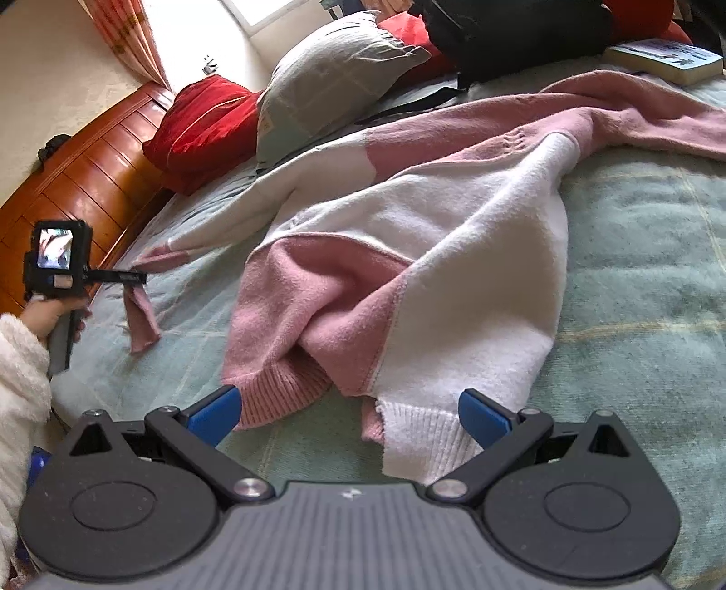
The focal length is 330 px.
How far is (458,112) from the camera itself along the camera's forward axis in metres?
0.321

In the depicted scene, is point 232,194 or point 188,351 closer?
point 188,351

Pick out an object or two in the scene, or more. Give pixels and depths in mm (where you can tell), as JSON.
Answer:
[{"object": "green bedspread", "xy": [644, 281]}, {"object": "ribbed hem", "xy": [422, 435], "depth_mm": 161}]

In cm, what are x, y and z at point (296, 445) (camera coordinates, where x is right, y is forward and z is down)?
(-3.8, 21.7, 9.2)

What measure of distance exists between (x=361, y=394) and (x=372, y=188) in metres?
0.185

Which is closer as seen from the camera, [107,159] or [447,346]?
[447,346]

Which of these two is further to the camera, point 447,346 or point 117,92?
point 117,92

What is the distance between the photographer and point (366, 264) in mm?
251

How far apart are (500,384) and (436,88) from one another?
0.607 m

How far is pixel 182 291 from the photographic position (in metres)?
0.488

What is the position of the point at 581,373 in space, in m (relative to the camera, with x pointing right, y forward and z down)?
(0.126, 0.152, 0.034)

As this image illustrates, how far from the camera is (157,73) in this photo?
119.7cm

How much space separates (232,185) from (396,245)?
0.663m

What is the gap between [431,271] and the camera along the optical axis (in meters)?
0.196

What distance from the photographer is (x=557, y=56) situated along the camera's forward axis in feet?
1.309

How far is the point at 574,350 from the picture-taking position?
16.1 cm

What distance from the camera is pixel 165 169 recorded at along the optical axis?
3.268ft

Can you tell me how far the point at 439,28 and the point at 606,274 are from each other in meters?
0.542
